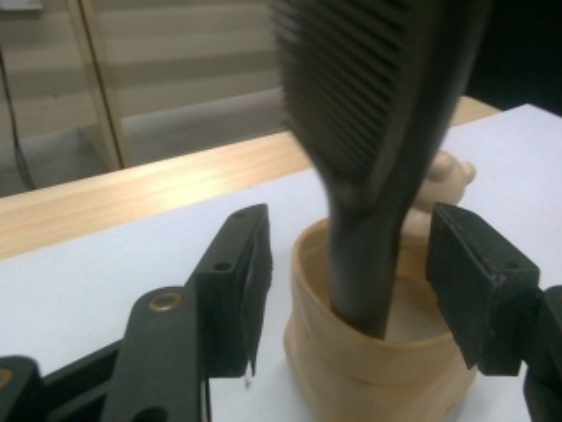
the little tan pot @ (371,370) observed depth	10.9 centimetres
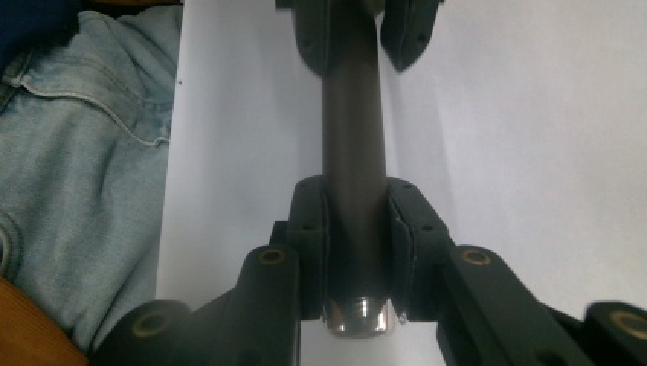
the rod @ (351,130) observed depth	9.0 centimetres
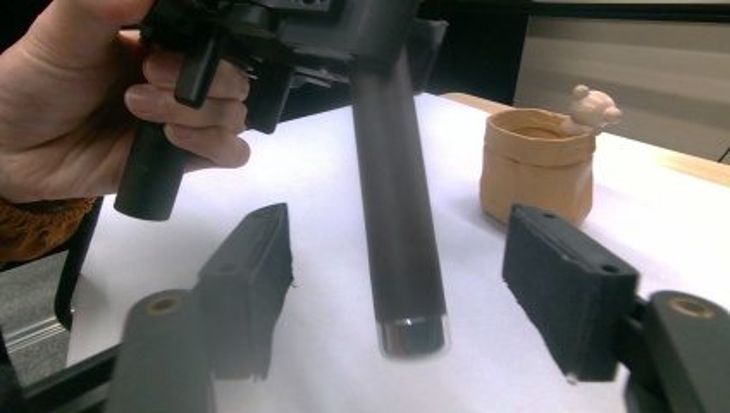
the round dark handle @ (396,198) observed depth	9.7 centimetres
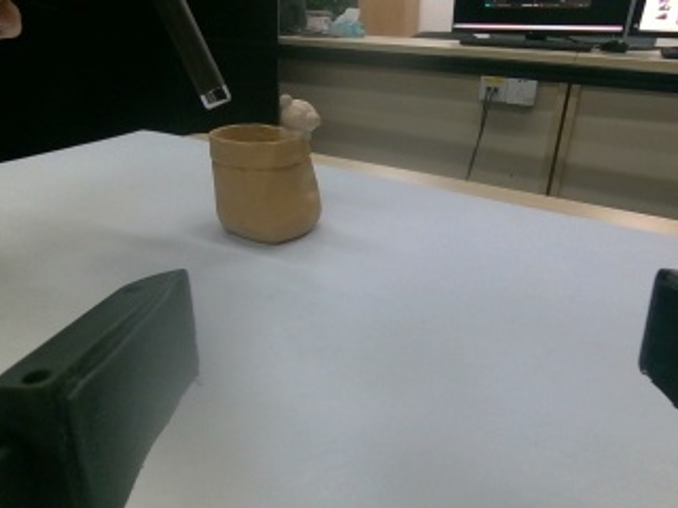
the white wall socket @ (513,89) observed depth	135.4 centimetres
